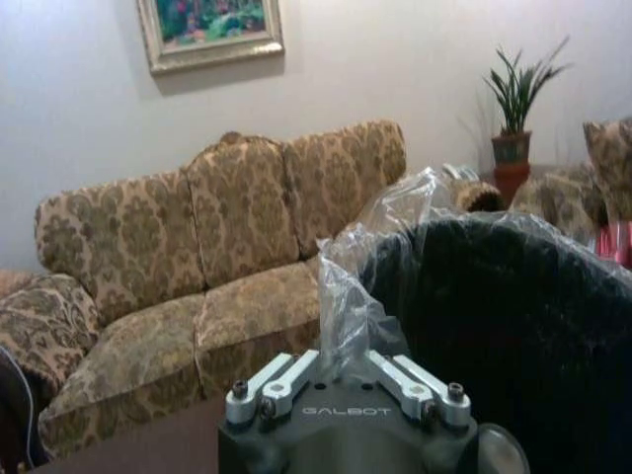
Prompt: camera distance: the spot at (280, 162) less than the trash bin @ (513, 327)?
Response: No.

Prompt: Under 10 ft from the camera, the framed painting @ (209, 30)?
Response: Yes.

Prompt: Which object lies further away from the lens, the spot at (369, 106) or the spot at (58, 139)?
Response: spot at (369, 106)

Prompt: How far is the patterned sofa @ (197, 268) from where the picture was taken? (Unit: feet) Just the number.
Response: 5.7

Prompt: Need depth of the spot at (160, 136) from the camera. (Unit: feet) Just the number.
Response: 6.3

Prompt: which of the spot at (137, 277) and the spot at (227, 114) does the camera see from farther away
Response: spot at (227, 114)

Prompt: Find the distance between the patterned sofa @ (197, 268) and the framed painting @ (209, 30). (Unit: feet) Just the number.
Response: 3.5

